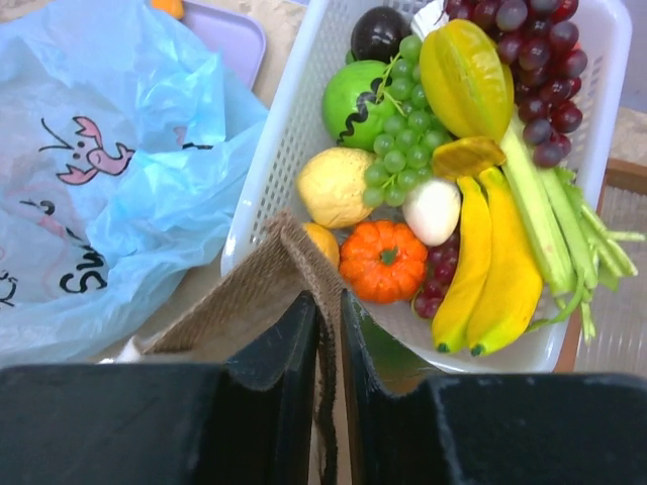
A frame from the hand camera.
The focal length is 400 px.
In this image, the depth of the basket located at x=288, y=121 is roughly 328 millimetres.
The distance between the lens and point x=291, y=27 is 439 millimetres.
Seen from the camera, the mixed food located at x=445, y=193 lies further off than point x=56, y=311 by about 62 millimetres.
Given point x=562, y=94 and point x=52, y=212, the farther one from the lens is point x=52, y=212.
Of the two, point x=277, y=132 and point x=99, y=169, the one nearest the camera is point x=277, y=132.
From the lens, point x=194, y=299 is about 400 millimetres away.
